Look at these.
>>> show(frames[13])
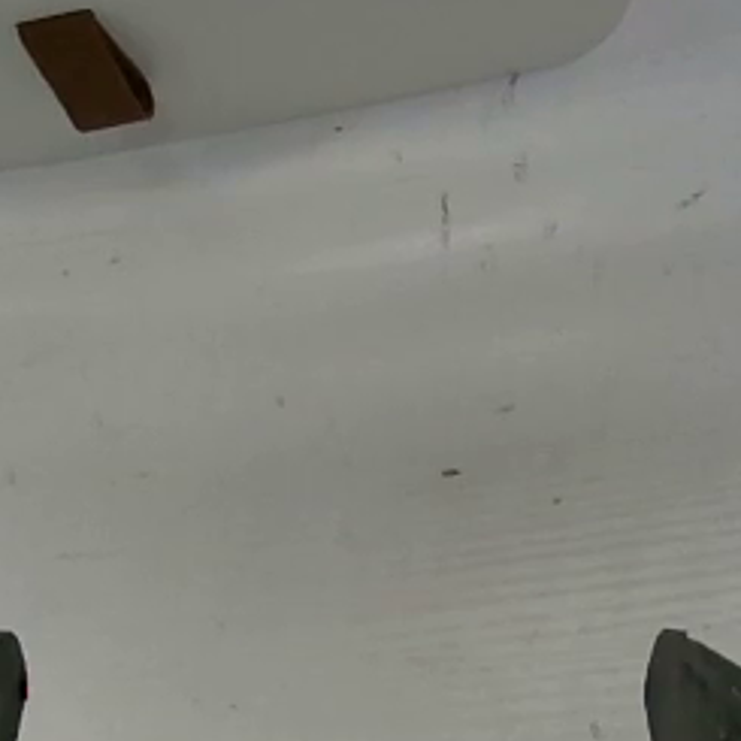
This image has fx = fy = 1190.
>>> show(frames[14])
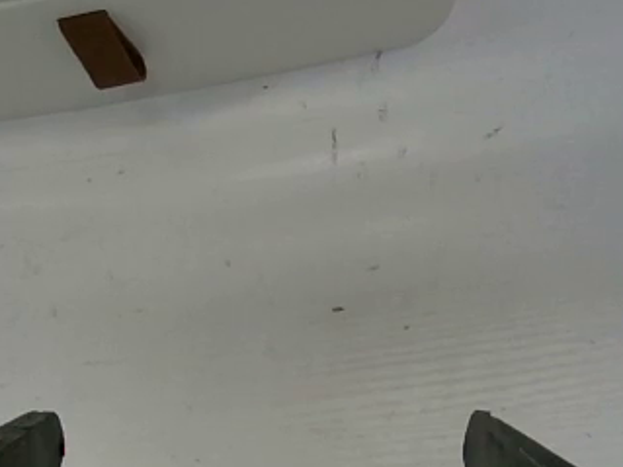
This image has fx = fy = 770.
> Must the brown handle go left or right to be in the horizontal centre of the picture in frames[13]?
Right.
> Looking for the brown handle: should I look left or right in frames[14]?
Left.
